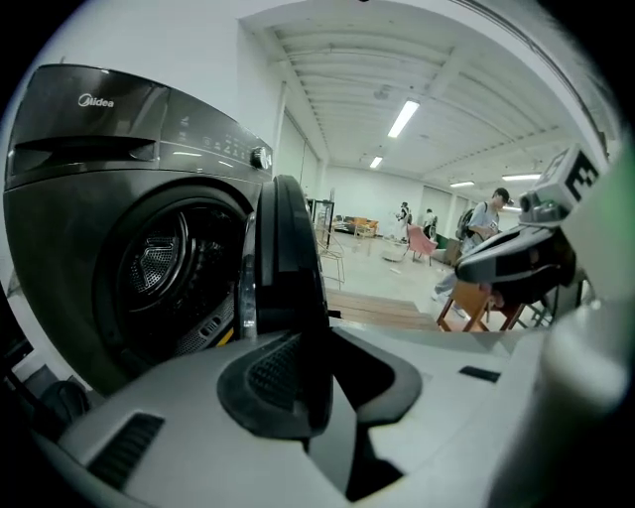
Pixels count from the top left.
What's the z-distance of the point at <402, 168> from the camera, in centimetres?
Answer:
485.5 cm.
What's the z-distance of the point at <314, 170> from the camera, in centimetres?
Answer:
462.2 cm.
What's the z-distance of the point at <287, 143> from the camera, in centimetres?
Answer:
240.6 cm.
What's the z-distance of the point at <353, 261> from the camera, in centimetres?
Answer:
295.6 cm.
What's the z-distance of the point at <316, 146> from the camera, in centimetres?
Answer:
395.8 cm.
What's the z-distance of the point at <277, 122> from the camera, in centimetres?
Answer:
164.7 cm.
